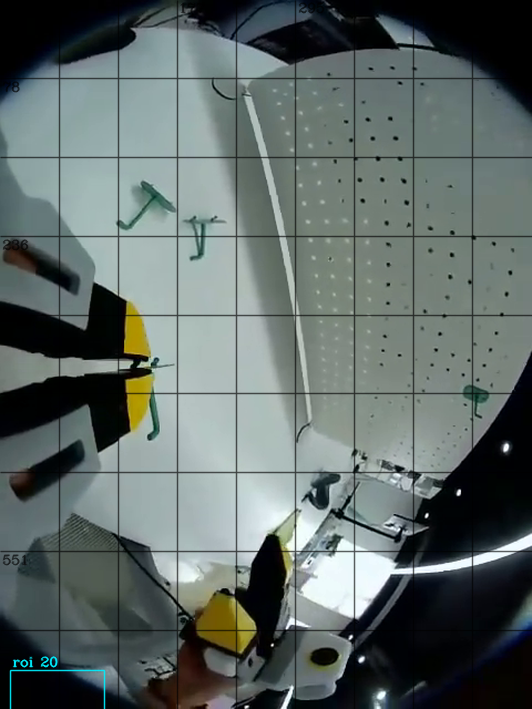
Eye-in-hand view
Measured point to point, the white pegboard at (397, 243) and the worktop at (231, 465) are 39.3 centimeters apart.
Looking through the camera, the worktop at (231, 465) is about 35.4 centimeters away.
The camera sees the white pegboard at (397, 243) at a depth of 20.6 centimeters.
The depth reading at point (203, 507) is 32.7 centimeters.
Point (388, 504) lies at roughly 382.9 centimeters from the camera.
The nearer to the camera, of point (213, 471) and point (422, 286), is point (422, 286).
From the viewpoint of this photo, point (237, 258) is 25.8 centimeters away.
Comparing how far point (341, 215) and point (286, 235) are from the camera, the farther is point (286, 235).
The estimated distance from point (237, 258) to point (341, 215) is 13.7 centimeters.
